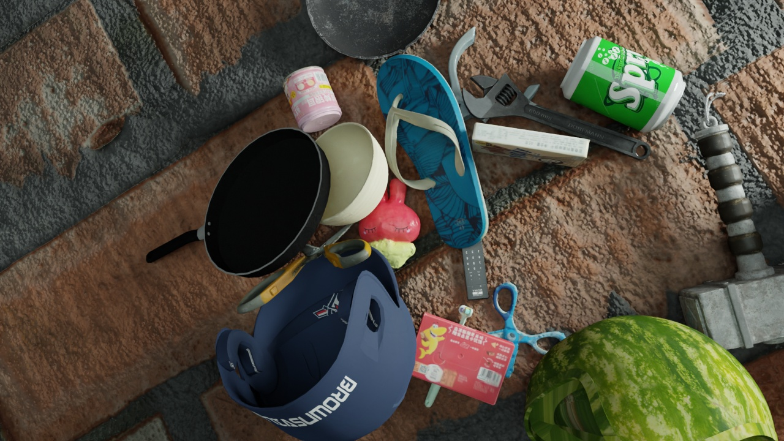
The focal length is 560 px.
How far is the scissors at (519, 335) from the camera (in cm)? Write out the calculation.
Edges: (494, 290), (545, 353)
True size across the line of sight ≈ 11.6 cm
Apparent size = sqrt((545 - 494)^2 + (353 - 290)^2) = 81 px
Depth = focal length * true size / apparent size = 560 * 11.6 / 81 = 80.2 cm
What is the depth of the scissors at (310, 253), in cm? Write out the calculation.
Edges: (237, 307), (367, 242)
True size across the line of sight ≈ 19.3 cm
Apparent size = sqrt((367 - 237)^2 + (307 - 242)^2) = 145 px
Depth = focal length * true size / apparent size = 560 * 19.3 / 145 = 74.5 cm
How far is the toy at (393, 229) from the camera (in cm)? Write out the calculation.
Edges: (406, 187), (359, 236)
True size across the line of sight ≈ 9.8 cm
Apparent size = sqrt((406 - 359)^2 + (236 - 187)^2) = 68 px
Depth = focal length * true size / apparent size = 560 * 9.8 / 68 = 80.7 cm
